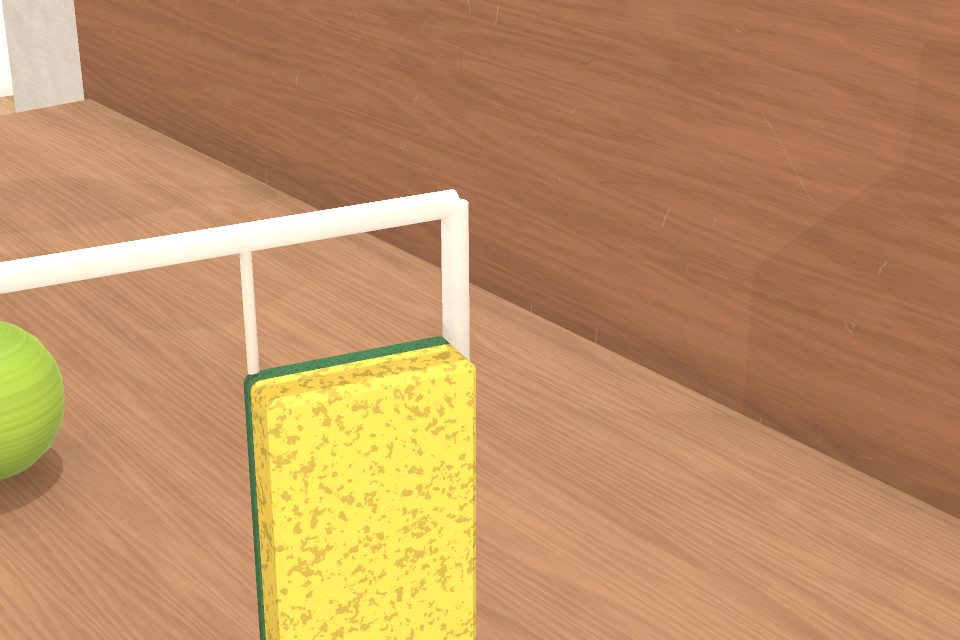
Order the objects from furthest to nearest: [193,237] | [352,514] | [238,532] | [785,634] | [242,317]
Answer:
1. [242,317]
2. [238,532]
3. [785,634]
4. [352,514]
5. [193,237]

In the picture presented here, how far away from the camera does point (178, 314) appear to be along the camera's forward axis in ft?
3.048

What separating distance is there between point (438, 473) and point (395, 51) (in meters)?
0.512

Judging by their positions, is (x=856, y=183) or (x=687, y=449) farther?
(x=687, y=449)

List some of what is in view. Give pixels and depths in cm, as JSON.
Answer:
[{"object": "sponge", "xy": [365, 495], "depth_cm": 50.0}]

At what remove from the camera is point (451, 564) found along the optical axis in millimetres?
525

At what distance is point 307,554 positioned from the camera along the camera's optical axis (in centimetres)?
49.8

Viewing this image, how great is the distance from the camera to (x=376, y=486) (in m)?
0.500

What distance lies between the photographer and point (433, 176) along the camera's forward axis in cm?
97.4

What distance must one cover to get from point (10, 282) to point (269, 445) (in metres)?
0.091

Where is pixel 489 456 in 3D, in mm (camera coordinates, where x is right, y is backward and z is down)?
(5, -768, 66)

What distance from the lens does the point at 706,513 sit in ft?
2.356

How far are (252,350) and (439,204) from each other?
7.4 cm

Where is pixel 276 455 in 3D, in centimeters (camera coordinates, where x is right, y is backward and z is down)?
(-6.2, -48.0, 4.1)

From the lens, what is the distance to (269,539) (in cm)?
49.8

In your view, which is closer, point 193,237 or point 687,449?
point 193,237

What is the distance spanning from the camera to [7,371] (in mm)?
714

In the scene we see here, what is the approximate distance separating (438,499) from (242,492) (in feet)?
0.806
